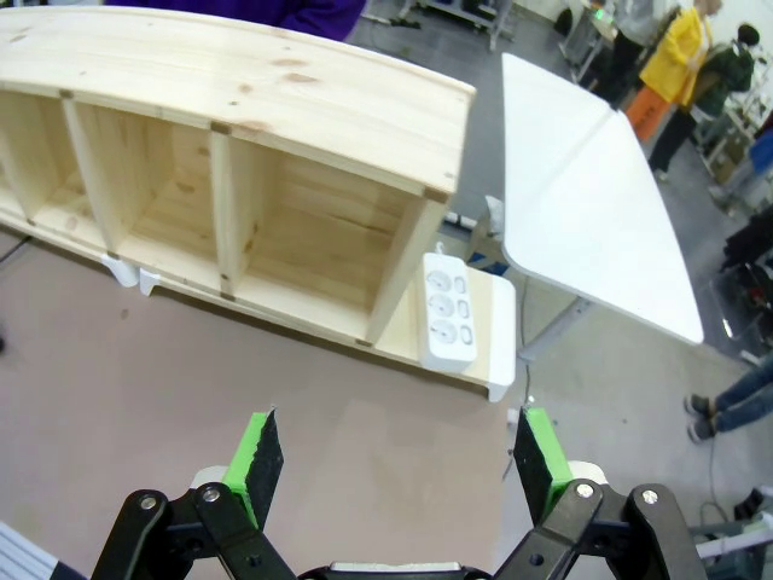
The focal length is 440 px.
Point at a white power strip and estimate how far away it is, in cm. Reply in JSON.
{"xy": [449, 347], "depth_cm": 56.3}
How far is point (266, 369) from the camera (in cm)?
57.5
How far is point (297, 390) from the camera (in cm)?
57.0
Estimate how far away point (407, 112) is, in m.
0.394
